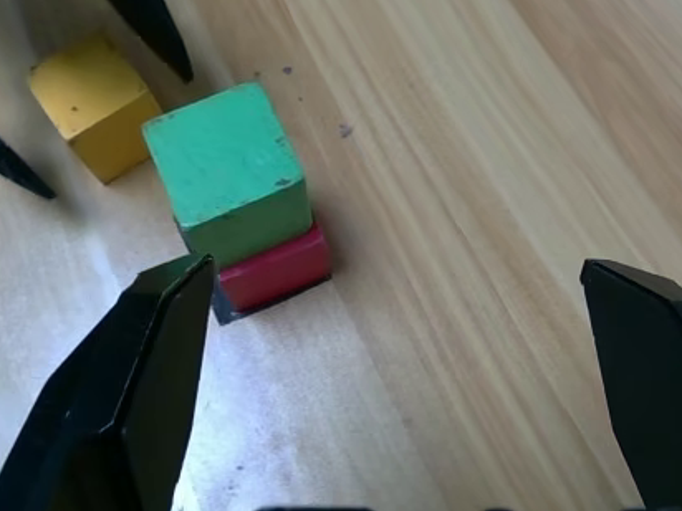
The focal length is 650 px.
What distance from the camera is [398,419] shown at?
0.805ft

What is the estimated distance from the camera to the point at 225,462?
24.1 centimetres

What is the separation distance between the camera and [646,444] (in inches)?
4.00

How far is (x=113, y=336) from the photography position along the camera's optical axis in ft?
0.31

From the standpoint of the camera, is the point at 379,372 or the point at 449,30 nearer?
the point at 379,372

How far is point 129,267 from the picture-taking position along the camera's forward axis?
0.27m

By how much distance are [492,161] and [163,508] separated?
0.22 m

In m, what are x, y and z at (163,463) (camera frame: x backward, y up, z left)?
(-0.095, -0.030, 0.026)

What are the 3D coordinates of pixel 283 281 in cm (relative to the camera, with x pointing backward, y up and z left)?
(-24.9, -1.0, 2.1)

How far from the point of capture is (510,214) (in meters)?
0.27

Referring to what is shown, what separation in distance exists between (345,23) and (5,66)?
162mm

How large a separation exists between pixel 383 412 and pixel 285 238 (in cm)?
7.6

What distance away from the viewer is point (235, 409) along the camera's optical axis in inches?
9.78

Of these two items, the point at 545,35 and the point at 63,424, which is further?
the point at 545,35

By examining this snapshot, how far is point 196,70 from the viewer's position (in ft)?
1.00

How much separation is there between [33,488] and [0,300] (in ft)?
0.72

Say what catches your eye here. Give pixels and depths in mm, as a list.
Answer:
- red block [275,267]: 233 mm
- green block [224,159]: 200 mm

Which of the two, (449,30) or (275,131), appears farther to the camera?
(449,30)
